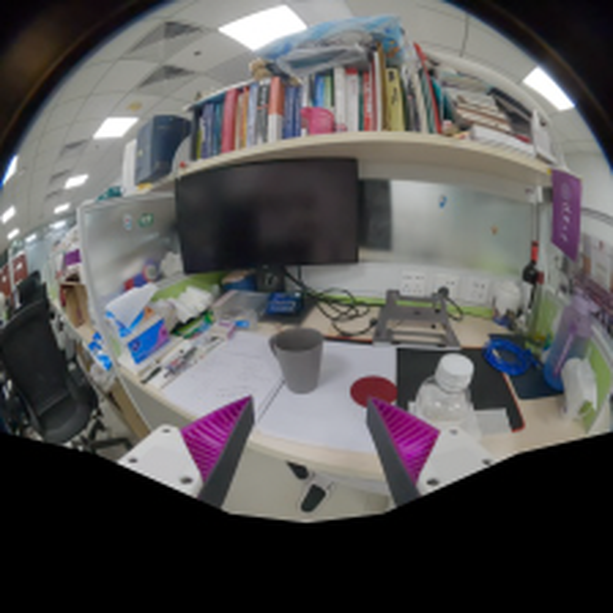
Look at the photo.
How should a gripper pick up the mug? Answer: Grip its sides gently, keeping it upright.
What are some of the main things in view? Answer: A grey mug, a clear bottle with a white cap, a flat red disc, a black monitor, a shelf of books and some cables.
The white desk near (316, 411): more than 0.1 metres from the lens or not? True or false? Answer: true
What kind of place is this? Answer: An office cubicle.
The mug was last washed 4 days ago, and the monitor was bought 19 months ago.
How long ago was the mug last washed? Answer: 4 days ago.
